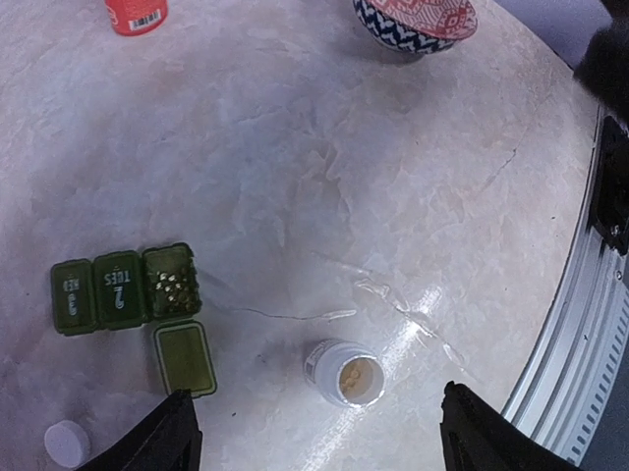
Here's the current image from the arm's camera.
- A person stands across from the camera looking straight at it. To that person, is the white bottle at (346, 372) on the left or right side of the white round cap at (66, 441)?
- left
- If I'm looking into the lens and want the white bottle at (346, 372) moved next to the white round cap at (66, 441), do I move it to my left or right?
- right
